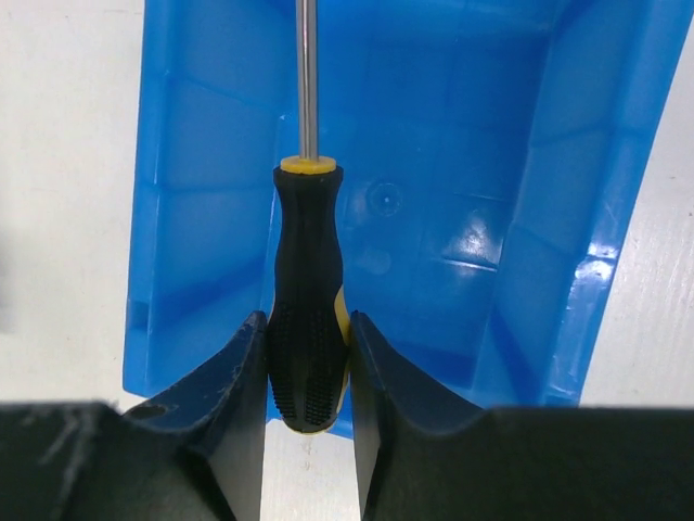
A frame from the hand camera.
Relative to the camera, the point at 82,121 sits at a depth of 27.5 cm.
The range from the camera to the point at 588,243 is 13.2 cm.
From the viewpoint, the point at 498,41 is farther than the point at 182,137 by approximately 6.6 cm.
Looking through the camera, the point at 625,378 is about 24.4 cm away.
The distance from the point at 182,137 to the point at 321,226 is 7.3 cm.
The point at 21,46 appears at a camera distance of 27.5 cm.
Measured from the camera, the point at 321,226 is 12.1 cm away.
